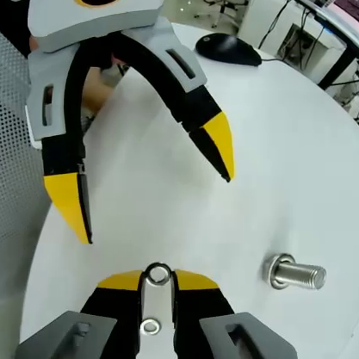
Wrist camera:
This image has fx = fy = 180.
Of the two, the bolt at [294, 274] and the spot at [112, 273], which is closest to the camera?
the bolt at [294, 274]
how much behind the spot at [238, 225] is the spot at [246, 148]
~2.6 centimetres
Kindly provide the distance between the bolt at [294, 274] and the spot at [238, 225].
~7.2 centimetres
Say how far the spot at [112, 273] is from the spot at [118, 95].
~18.9 centimetres
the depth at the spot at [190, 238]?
~15.2 centimetres
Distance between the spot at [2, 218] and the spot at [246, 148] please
~28.5 centimetres
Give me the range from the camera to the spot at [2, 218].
~12.8 centimetres
